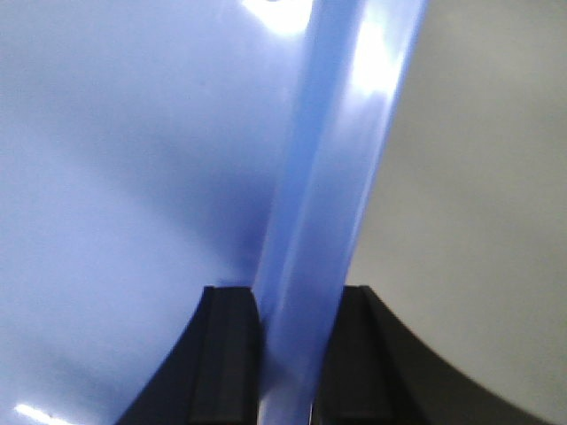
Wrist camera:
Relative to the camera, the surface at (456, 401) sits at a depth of 2.6 in.
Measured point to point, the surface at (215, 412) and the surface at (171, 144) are 4.1 in apart.
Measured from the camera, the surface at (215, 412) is 2.7 in away.
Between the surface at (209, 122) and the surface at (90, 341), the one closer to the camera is the surface at (209, 122).
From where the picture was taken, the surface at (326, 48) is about 5.3 in away.
